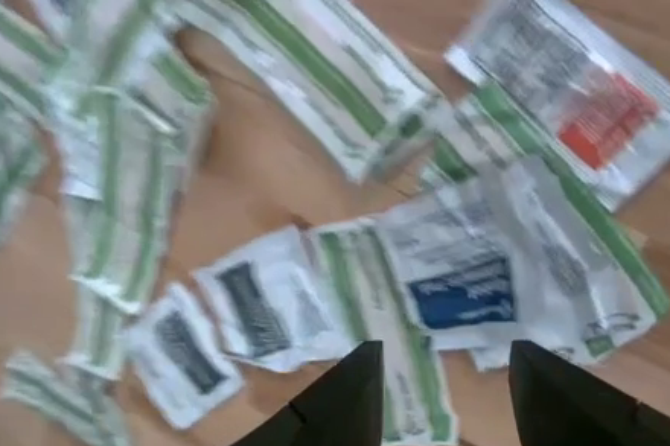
left or right to line up w/ the white-and-green bandage packet at column 341, row 76? Answer: left
So is the white-and-green strip packet at column 352, row 259 closer to the fingertips, or the green-and-white strip at column 12, row 54? Answer: the white-and-green strip packet
Depth estimate for the white-and-green bandage packet at column 341, row 76, please. Answer: 0.147 metres
For the white-and-green bandage packet at column 341, row 76, give the up-or-down offset from the gripper's boresight in the wrist image. Answer: up 0.059 metres
